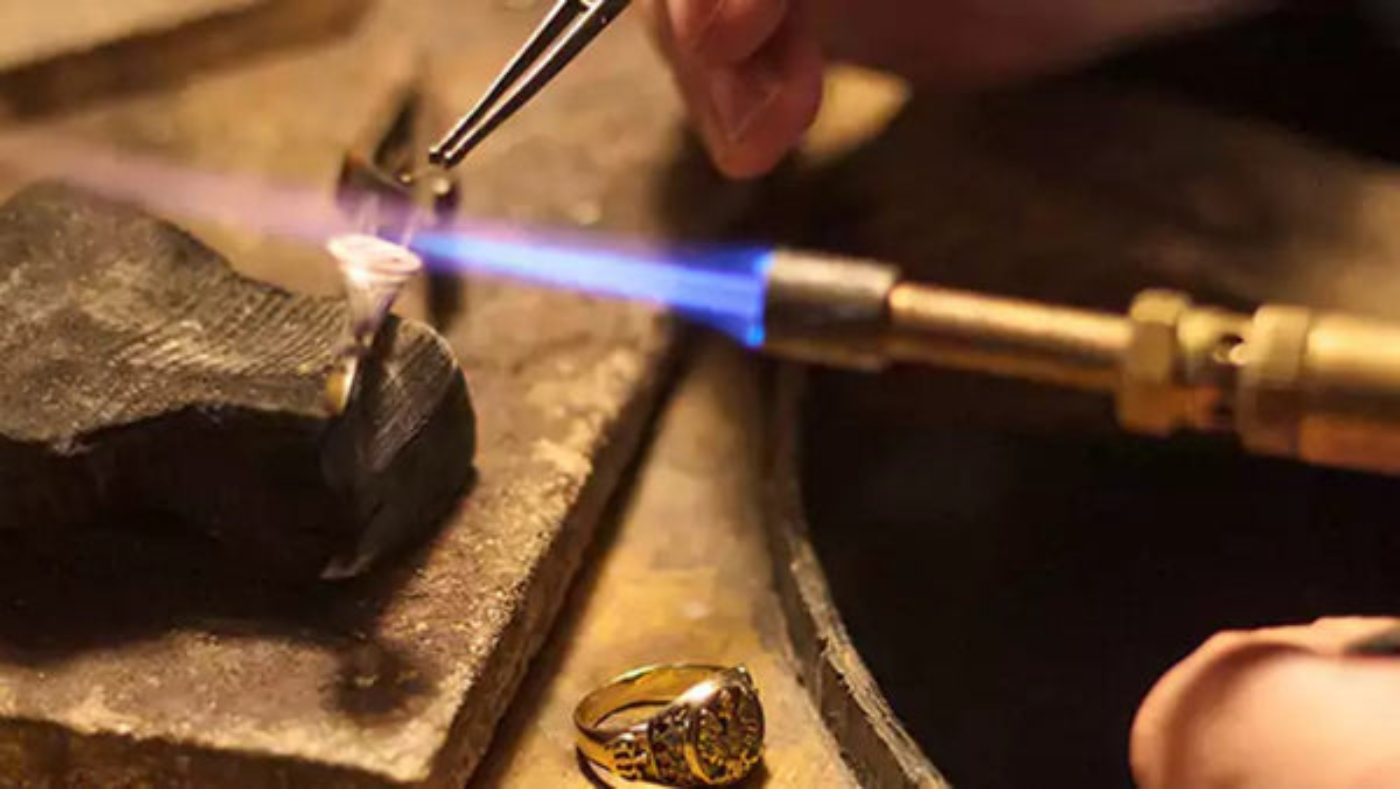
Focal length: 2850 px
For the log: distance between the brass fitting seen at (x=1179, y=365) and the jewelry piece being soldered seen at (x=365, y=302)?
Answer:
approx. 109mm
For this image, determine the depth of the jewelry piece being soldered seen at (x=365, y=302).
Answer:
approx. 374mm
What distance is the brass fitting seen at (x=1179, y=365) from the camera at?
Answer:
approx. 329mm
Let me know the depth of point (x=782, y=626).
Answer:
approx. 403mm
